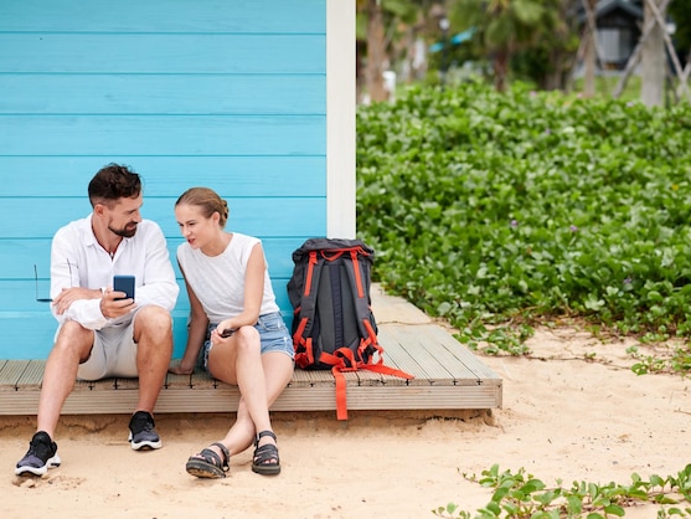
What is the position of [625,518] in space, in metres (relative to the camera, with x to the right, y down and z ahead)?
(0.84, 0.77, 3.30)

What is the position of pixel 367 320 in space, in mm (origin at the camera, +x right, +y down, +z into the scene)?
(91, 250, 4505)

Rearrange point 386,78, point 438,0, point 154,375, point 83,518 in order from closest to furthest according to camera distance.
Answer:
point 83,518 → point 154,375 → point 386,78 → point 438,0

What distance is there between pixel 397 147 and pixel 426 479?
274 inches

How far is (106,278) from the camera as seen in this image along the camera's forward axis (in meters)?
4.18

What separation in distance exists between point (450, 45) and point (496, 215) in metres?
32.7

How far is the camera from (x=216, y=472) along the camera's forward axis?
3.69 metres

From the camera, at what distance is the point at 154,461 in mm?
3989

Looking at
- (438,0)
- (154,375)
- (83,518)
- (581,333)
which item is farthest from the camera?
(438,0)

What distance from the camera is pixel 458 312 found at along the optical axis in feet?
22.0

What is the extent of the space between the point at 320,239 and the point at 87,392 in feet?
3.74

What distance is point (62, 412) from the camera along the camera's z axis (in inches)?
169

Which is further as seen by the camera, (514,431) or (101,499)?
(514,431)

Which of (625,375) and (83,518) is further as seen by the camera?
(625,375)

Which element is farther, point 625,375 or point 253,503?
point 625,375

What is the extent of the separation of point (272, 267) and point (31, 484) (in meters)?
1.47

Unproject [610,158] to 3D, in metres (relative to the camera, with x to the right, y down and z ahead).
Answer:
(2.44, -0.93, 10.18)

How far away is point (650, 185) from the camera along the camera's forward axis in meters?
9.25

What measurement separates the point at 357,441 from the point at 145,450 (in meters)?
0.81

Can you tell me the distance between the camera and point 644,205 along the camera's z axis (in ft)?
29.3

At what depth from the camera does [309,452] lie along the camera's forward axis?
4128 millimetres

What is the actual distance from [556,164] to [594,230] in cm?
215

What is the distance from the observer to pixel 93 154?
463cm
